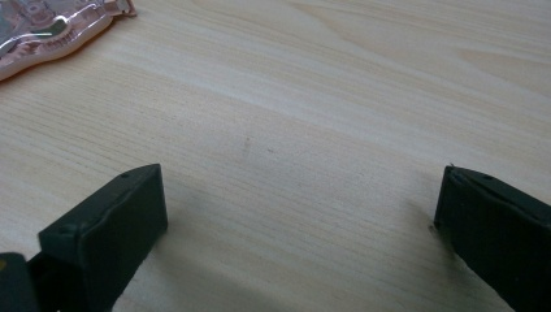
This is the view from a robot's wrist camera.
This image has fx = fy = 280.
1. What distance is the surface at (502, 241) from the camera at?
roughly 65 millimeters
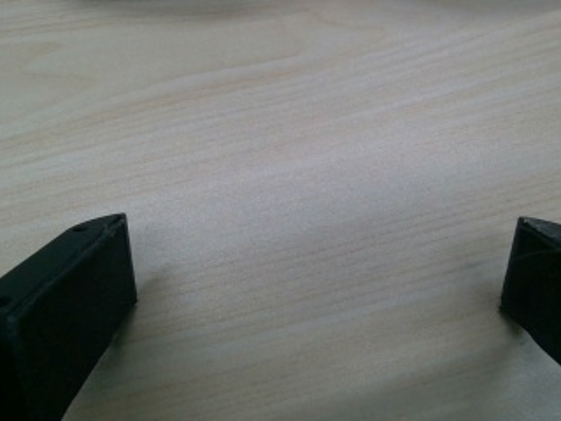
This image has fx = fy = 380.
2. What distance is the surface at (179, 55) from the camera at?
roughly 137 millimeters
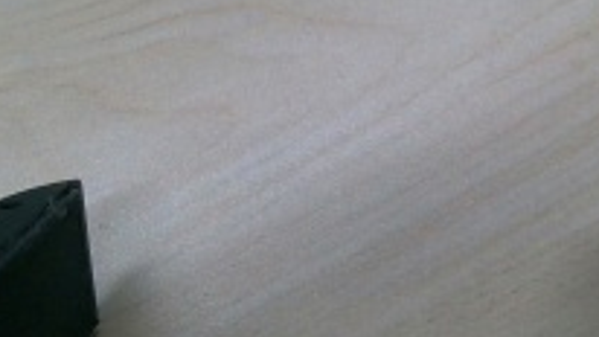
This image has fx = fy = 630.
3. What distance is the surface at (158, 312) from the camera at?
roughly 100 millimeters
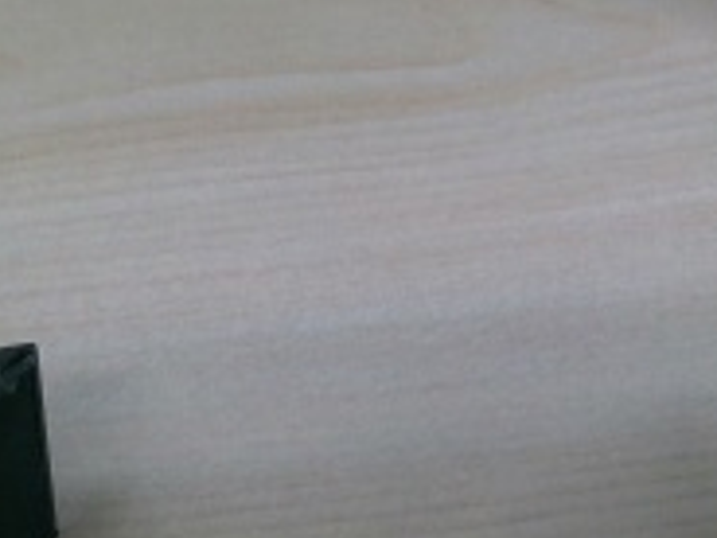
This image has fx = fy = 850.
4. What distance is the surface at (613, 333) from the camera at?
roughly 116 millimeters
